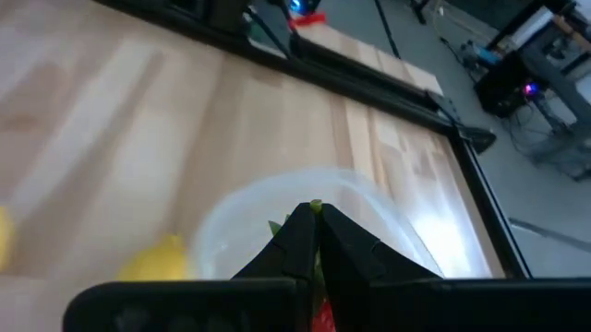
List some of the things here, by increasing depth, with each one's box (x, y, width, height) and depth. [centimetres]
1. yellow lemon: [118, 234, 71, 47], 16.3 cm
2. clear plastic bowl: [190, 169, 250, 110], 22.3 cm

